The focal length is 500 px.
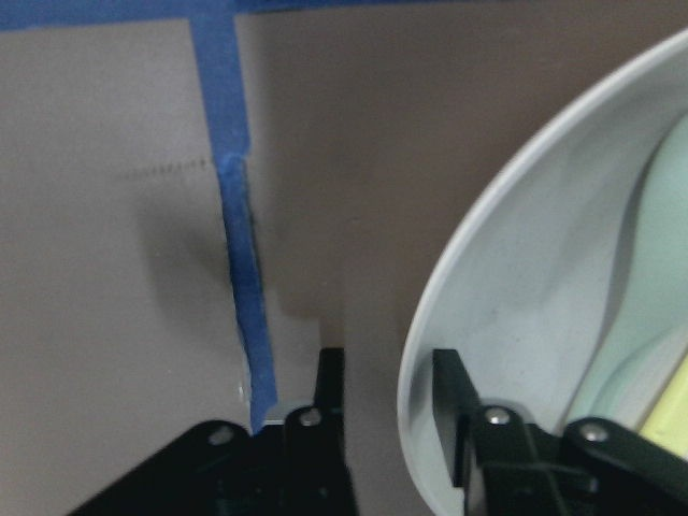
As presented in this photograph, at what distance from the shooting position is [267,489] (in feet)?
0.317

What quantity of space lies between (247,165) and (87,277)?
0.177ft

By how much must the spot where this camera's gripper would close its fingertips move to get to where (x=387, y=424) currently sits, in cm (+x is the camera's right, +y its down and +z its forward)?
(0.1, 2.0, 1.6)

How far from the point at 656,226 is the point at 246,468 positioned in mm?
132

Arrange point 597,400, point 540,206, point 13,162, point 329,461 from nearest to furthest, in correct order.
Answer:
1. point 329,461
2. point 13,162
3. point 540,206
4. point 597,400

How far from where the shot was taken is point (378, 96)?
125 millimetres

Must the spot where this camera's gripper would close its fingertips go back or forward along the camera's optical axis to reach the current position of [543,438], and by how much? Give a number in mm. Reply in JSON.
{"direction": "back", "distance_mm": 47}

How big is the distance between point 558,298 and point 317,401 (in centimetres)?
8.8

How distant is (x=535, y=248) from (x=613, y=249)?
0.025m

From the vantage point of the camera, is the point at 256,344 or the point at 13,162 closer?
the point at 13,162

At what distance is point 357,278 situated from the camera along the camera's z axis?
147 millimetres

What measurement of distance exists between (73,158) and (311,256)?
6.4 cm

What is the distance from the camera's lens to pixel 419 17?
118mm

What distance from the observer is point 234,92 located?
12.0 centimetres

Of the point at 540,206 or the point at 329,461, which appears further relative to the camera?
the point at 540,206

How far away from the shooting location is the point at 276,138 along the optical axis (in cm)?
12.6

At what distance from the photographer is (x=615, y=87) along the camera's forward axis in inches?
5.06

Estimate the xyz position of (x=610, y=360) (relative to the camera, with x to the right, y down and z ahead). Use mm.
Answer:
(89, 36, 174)

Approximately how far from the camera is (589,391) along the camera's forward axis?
0.585ft

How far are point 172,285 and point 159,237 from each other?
0.049 feet

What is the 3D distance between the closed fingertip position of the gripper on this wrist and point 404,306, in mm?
24

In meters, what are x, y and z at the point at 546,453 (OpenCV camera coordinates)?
(0.040, 0.041, 0.105)

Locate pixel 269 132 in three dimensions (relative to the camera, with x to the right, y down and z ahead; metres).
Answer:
(-0.021, -0.031, 0.125)

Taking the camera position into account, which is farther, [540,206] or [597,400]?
[597,400]

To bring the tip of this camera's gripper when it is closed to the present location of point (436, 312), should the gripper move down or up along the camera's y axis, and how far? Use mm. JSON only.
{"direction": "up", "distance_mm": 21}

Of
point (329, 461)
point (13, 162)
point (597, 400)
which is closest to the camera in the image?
point (329, 461)

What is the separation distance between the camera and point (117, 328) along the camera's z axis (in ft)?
0.472
